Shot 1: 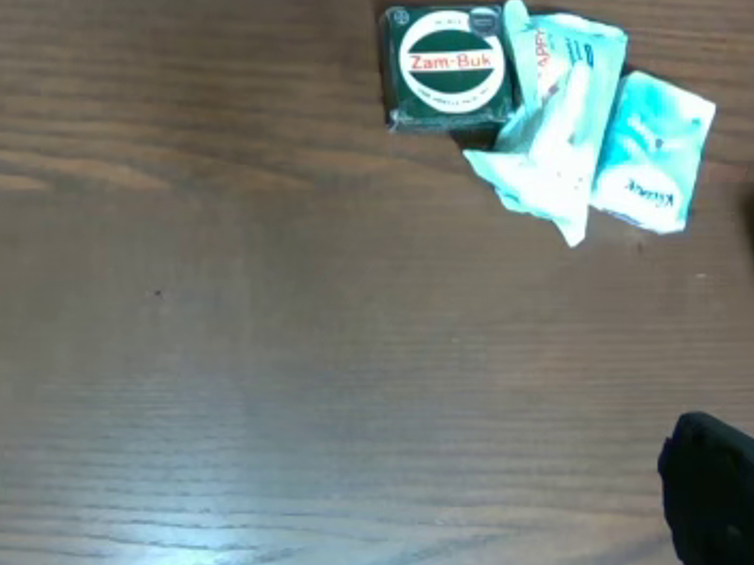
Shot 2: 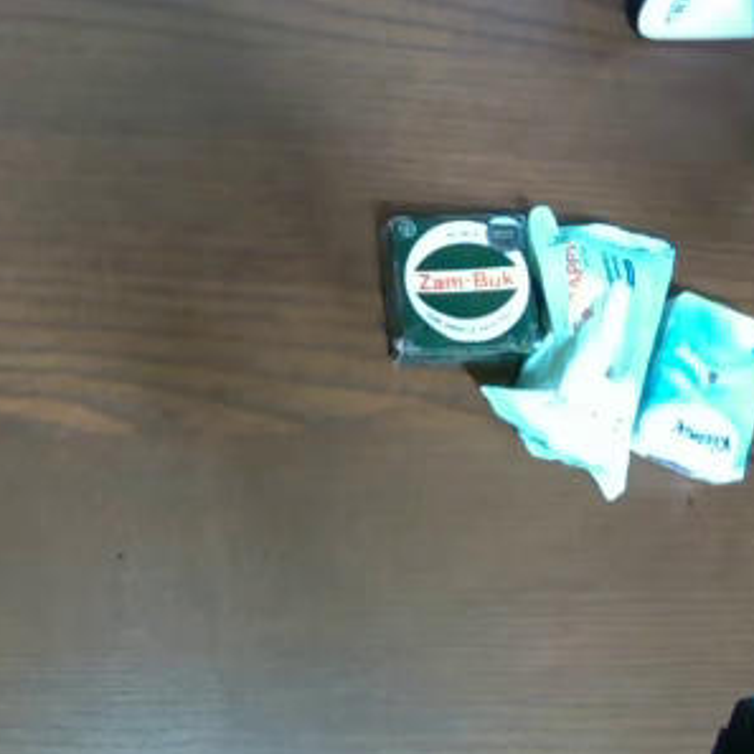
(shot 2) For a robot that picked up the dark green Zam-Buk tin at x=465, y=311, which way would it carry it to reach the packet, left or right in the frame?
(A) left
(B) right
B
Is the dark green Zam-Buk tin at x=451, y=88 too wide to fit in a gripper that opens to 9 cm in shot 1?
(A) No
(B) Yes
A
